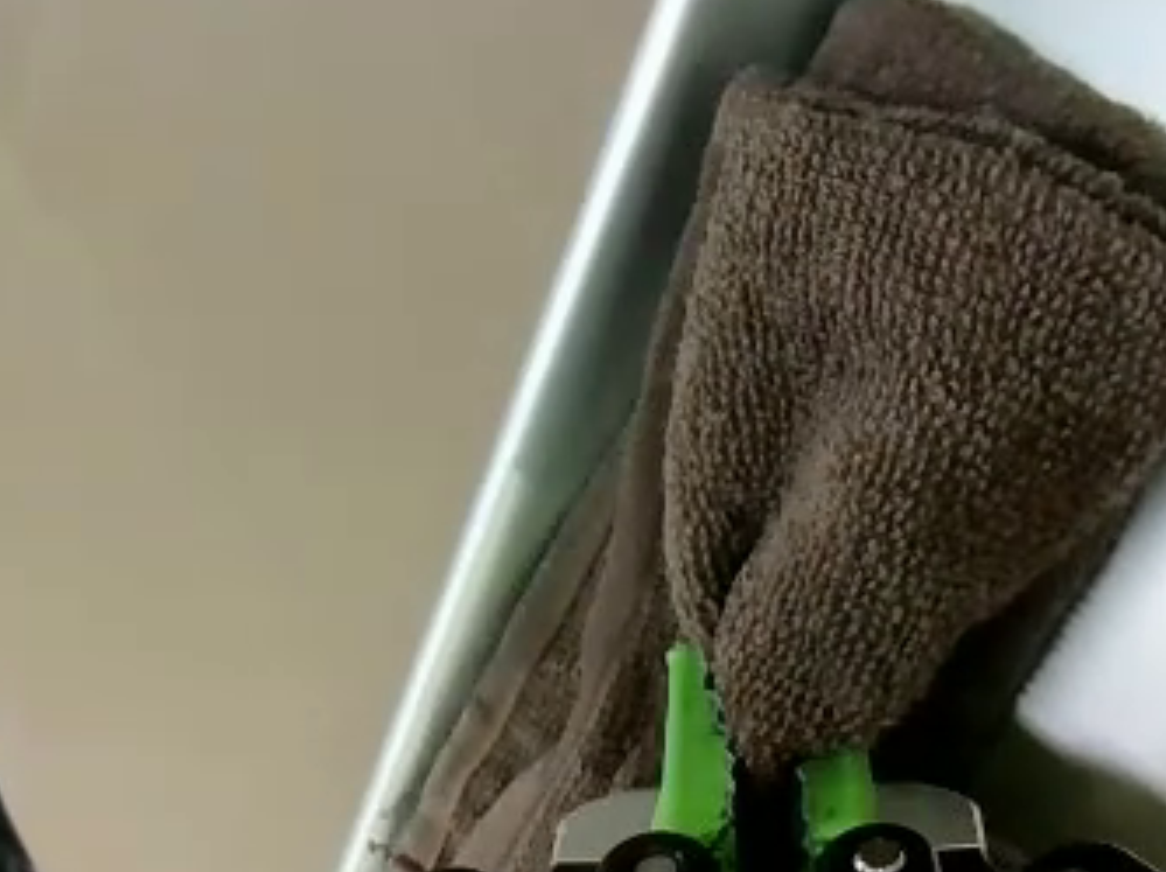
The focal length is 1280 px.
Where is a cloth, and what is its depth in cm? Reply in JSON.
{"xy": [961, 288], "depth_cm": 11.8}
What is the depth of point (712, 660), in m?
0.13
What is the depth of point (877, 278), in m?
0.12
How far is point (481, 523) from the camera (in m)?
0.18
